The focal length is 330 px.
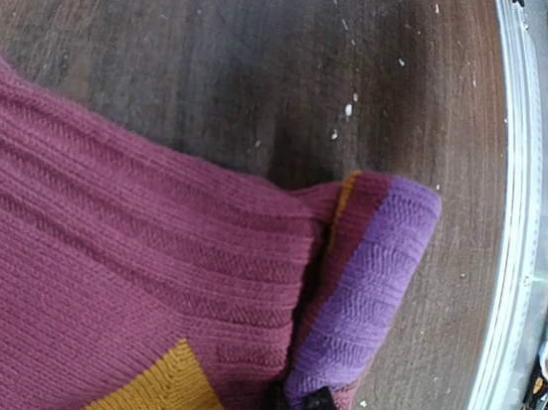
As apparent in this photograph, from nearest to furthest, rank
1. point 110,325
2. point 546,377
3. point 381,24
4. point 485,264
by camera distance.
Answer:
point 110,325
point 381,24
point 485,264
point 546,377

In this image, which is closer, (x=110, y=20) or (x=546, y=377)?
(x=110, y=20)

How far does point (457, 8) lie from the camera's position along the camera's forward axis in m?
0.167

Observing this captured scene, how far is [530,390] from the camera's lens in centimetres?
38.2

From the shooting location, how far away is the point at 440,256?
15.2 cm

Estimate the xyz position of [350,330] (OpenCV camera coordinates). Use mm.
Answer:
(19, 31, 77)

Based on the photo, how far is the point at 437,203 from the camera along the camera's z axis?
82 millimetres

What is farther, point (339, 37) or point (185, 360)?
point (339, 37)

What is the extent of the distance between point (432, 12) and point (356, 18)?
71 millimetres

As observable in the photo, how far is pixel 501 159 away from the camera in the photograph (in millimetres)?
207

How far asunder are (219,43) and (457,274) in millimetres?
168

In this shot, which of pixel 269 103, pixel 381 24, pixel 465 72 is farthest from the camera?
pixel 465 72

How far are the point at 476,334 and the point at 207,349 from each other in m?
0.211

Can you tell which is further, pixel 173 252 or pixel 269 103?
pixel 269 103

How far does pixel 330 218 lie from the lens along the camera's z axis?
89 mm

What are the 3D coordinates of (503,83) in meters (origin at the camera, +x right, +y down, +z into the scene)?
(0.182, -0.101, 0.214)

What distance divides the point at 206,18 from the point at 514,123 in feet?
0.879

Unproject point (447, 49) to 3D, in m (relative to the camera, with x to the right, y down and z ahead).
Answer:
(0.093, -0.088, 0.154)

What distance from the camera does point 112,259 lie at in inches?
2.53

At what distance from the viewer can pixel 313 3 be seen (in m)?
0.100

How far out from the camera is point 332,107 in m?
0.106

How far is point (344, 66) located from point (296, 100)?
2.7 cm

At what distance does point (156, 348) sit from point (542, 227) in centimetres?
40.6
